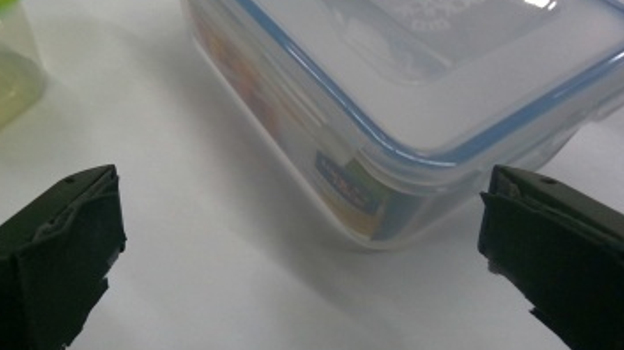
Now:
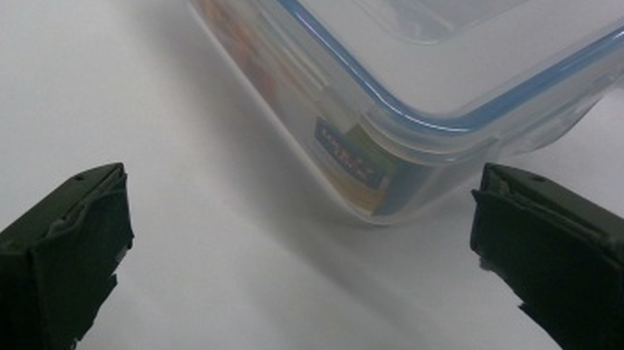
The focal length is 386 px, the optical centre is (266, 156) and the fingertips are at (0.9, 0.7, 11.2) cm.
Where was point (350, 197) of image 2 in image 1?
[349, 222]
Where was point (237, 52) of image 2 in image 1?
[241, 86]
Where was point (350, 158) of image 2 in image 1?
[348, 187]
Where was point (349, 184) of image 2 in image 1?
[347, 211]
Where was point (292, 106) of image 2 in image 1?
[293, 138]
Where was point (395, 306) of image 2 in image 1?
[390, 327]
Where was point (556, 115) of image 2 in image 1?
[534, 148]
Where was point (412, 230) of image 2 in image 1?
[408, 254]
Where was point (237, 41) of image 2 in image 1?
[241, 77]
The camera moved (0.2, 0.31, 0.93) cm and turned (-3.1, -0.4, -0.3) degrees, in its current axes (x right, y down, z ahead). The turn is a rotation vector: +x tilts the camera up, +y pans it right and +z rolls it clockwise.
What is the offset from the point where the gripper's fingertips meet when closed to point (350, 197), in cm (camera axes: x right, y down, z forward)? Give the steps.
Same point in image 1: (349, 222)
Lens distortion: small
With the camera's turn undone = (349, 222) rotated by (3.1, 0.4, 0.3) degrees = (351, 201)
Shift in y = 201 - 197 = 4 px, too small to triangulate
Depth by eye ≈ 14.5 cm
Right of the camera = (x - centre x) · depth / focal length = (350 - 266) · 14.5 / 386 = 3.2 cm
Down from the camera = (y - centre y) · depth / focal length = (197 - 156) · 14.5 / 386 = 1.5 cm
Offset = (right, down, depth) - fingertips = (3.2, 1.5, 14.5) - (0.9, 0.7, 11.2) = (2.3, 0.8, 3.3) cm
Between the fingers? no
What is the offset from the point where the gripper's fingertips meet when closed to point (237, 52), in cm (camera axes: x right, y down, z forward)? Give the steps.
Same point in image 1: (241, 86)
Lens distortion: small
With the camera's turn undone = (241, 86) rotated by (3.1, 0.4, 0.3) degrees = (244, 64)
Shift in y = 64 - 52 = 12 px
Pixels from centre = 64 - 156 = -92 px
Depth = (focal length · move down - pixels from centre · move ahead) / shift = (386 · 0.31 - (-92) · 0.93) / 12 = (119.66 - (-85.56)) / 12 = 205.22 / 12 = 17.1 cm
Right of the camera = (x - centre x) · depth / focal length = (237 - 266) · 17.1 / 386 = -1.3 cm
Down from the camera = (y - centre y) · depth / focal length = (52 - 156) · 17.1 / 386 = -4.6 cm
Offset = (right, down, depth) - fingertips = (-1.3, -4.6, 17.1) - (0.9, 0.7, 11.2) = (-2.2, -5.3, 5.9) cm
Between the fingers? no
